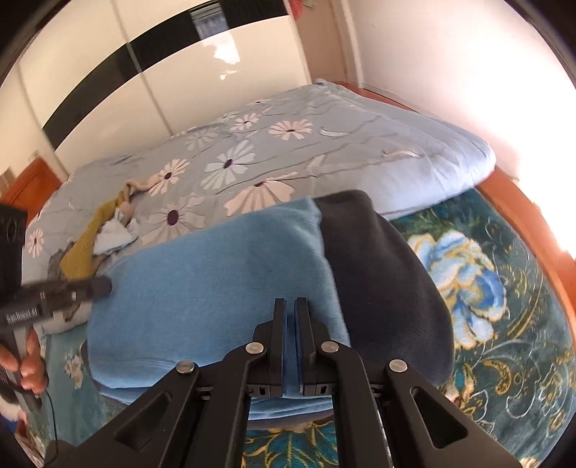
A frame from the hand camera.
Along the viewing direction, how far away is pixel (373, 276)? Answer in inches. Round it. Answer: 6 inches
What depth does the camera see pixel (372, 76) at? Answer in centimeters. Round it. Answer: 126 centimeters
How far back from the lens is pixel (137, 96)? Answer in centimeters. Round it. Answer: 92 centimeters
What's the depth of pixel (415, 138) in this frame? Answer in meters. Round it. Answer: 0.35 meters
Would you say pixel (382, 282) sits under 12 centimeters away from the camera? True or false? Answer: false
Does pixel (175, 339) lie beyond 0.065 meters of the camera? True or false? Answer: true
